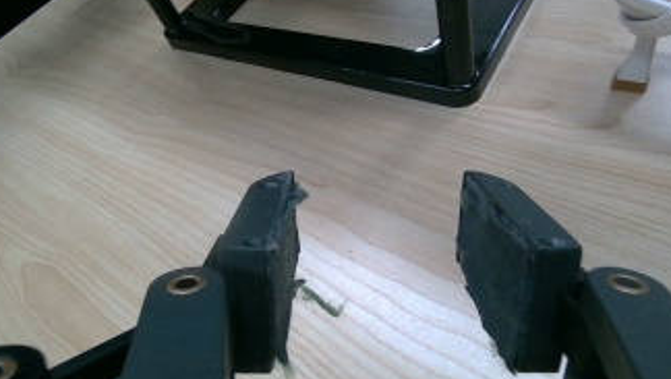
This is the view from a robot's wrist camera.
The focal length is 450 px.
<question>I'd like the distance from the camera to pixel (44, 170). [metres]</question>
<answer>0.330</answer>
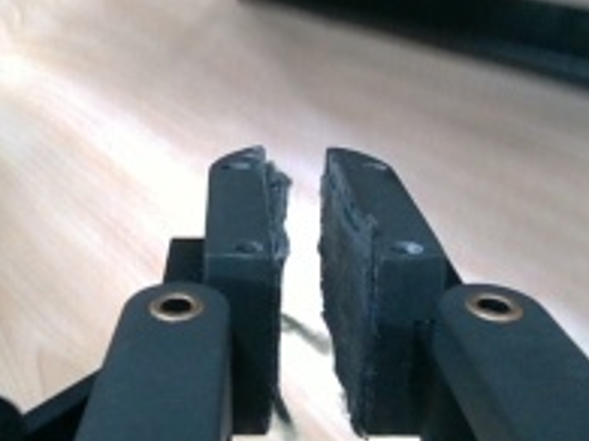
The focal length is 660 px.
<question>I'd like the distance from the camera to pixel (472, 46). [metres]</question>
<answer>0.250</answer>
